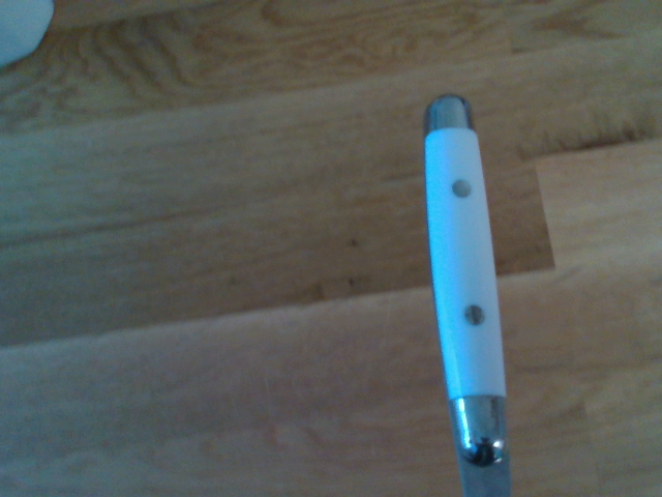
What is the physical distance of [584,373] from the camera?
0.817 feet

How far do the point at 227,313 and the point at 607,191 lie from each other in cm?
16.6

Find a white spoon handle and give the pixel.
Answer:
(462,289)

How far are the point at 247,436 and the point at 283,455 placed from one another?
0.054 feet

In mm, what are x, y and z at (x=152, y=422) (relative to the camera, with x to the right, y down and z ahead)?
(-74, 74, 260)

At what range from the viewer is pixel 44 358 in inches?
10.59

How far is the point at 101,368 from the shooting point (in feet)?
0.87

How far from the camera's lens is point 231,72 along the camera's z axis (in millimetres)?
283

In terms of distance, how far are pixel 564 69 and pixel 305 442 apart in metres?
0.19

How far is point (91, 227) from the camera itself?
27.7 centimetres

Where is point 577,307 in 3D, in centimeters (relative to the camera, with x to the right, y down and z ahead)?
(9.9, 2.6, 25.4)

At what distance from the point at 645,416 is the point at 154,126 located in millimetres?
236

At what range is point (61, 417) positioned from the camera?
0.26 m

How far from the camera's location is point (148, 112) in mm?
284

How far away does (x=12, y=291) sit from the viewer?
0.903 feet
